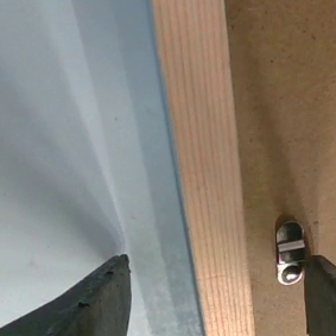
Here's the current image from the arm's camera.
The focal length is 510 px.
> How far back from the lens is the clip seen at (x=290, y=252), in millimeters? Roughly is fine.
146 mm.
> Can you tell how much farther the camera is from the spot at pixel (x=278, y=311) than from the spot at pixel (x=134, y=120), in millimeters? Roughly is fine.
23 mm.
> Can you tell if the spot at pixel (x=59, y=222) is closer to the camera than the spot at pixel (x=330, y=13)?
No.
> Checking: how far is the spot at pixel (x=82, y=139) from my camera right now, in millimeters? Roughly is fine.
136 mm.
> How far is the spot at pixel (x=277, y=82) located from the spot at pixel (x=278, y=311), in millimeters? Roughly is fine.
74 mm.
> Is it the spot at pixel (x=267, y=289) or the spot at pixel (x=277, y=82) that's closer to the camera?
The spot at pixel (x=277, y=82).
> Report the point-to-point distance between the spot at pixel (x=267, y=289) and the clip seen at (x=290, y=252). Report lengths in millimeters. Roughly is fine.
15 mm.
